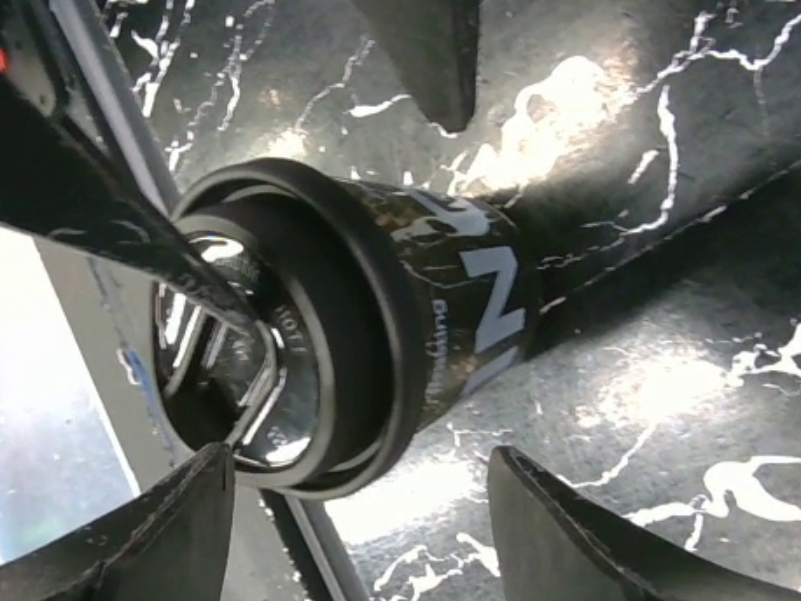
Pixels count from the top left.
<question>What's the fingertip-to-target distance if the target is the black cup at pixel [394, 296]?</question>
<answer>Around 3.7cm</answer>
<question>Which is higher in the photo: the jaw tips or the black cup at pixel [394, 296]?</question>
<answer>The black cup at pixel [394, 296]</answer>
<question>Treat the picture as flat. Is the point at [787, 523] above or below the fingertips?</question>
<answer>Below</answer>
